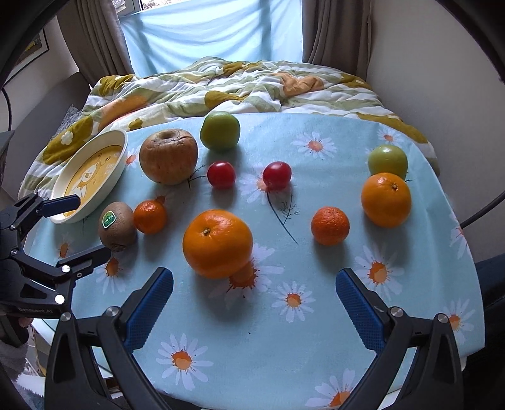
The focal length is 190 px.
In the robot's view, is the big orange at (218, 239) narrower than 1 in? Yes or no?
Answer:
no
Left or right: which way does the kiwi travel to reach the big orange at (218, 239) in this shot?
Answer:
right
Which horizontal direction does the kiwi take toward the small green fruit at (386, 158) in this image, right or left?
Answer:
right
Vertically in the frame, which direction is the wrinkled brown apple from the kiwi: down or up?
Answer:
up
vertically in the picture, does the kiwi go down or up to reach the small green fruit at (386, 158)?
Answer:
up
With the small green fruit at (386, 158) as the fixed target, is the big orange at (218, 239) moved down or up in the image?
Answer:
up
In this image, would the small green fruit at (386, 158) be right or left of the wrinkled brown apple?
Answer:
right
